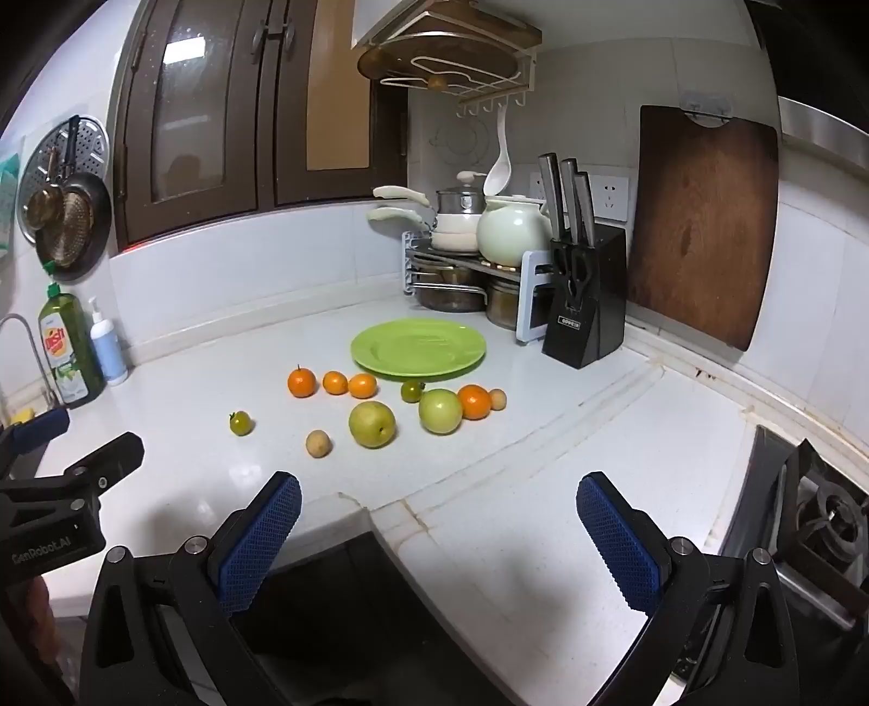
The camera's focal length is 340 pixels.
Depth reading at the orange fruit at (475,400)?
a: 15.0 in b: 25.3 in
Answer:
a: 15.0 in
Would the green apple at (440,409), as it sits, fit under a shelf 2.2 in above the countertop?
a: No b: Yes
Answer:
b: Yes
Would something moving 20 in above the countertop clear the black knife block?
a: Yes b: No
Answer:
a: Yes
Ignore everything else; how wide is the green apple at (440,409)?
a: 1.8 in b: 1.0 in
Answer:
a: 1.8 in
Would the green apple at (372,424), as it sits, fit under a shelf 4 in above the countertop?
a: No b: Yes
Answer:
b: Yes
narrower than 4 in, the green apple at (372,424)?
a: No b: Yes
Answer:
b: Yes
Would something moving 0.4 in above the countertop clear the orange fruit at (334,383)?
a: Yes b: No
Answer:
b: No
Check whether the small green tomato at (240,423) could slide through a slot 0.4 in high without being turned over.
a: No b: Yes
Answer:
a: No
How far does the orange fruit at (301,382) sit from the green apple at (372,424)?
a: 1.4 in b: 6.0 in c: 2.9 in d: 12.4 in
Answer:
b: 6.0 in
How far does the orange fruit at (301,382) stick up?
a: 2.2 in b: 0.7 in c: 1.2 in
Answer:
c: 1.2 in
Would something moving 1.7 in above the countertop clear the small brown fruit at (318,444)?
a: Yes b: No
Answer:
a: Yes
